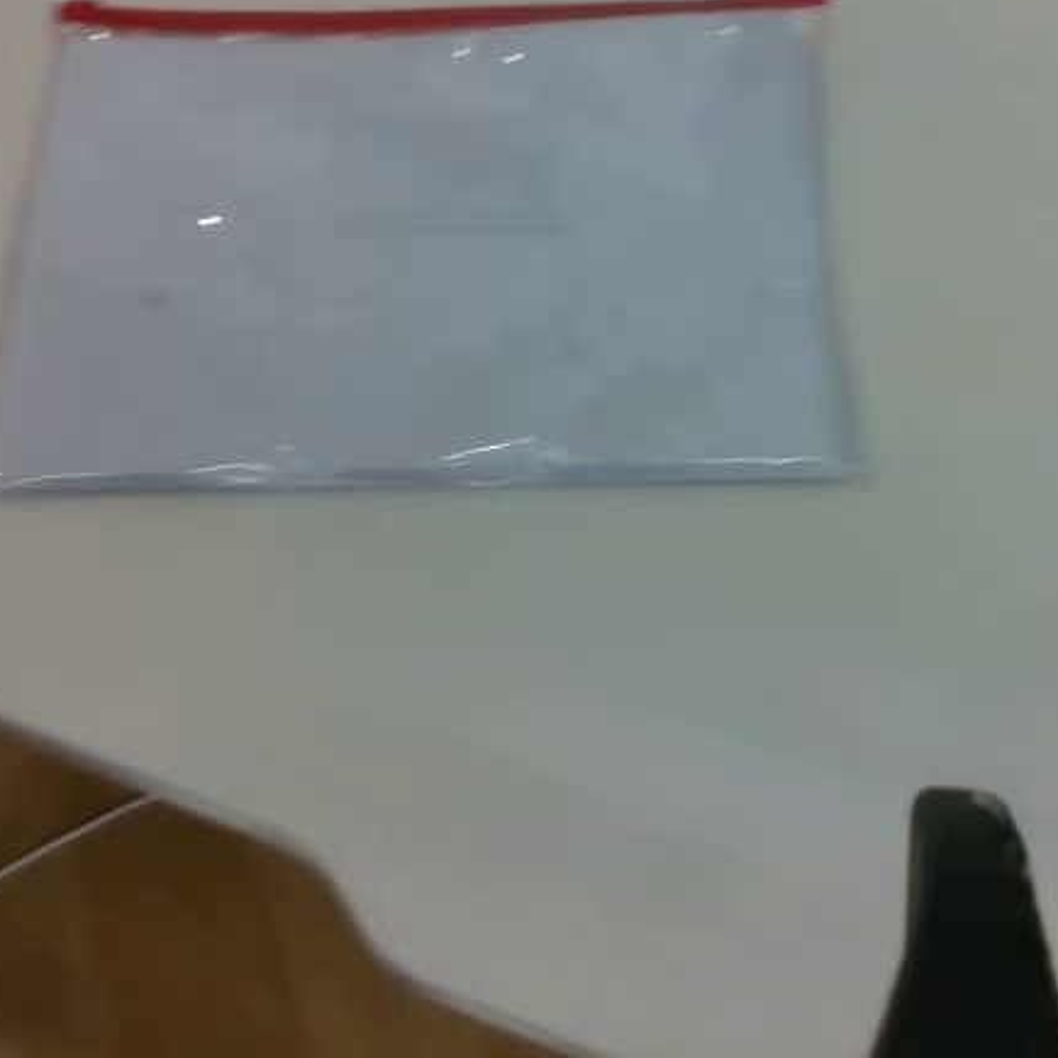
For my lab report, what is the width of the bag seen at 432,230, in centimetres? Format: JSON

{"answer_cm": 31.8}

From where this photo was taken, how far away is the bag seen at 432,230, in centimetres? Format: JSON

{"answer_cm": 59.7}

